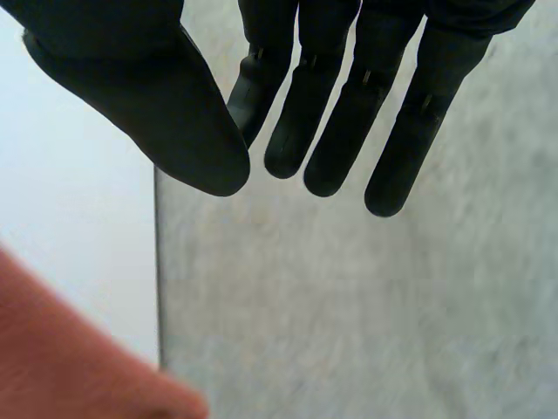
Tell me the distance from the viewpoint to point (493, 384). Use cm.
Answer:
Roughly 44.5 centimeters
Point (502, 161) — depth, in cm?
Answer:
Roughly 47.2 centimeters
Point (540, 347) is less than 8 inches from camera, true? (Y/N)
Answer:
N
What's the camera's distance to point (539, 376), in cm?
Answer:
Roughly 42.2 centimeters
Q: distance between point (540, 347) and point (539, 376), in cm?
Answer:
Roughly 3.5 centimeters
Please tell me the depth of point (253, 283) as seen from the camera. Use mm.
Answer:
Roughly 674 millimeters
